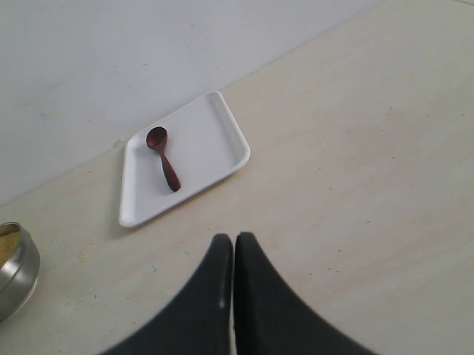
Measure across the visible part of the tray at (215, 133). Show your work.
Real size ≈ 19.6 cm
Opposite edges: (121, 188), (236, 124)
Size in pixels = √((236 − 121)² + (188 − 124)²) = 132 px
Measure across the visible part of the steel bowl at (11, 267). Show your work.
Real size ≈ 9.7 cm
Opposite edges: (19, 225), (19, 306)
Size in pixels = 306 − 225 = 81 px
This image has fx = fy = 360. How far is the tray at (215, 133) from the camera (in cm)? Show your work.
Distance from the camera = focal length × real size / size in pixels = 360 × 19.6 / 132 = 53.5 cm
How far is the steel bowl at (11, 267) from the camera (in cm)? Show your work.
Distance from the camera = focal length × real size / size in pixels = 360 × 9.7 / 81 = 43.1 cm
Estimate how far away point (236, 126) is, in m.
0.529
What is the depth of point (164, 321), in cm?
6.9
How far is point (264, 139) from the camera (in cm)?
48.9
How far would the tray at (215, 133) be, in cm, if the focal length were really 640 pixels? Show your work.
Distance from the camera = focal length × real size / size in pixels = 640 × 19.6 / 132 = 95.0 cm
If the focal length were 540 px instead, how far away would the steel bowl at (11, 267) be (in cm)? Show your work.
Distance from the camera = focal length × real size / size in pixels = 540 × 9.7 / 81 = 64.7 cm
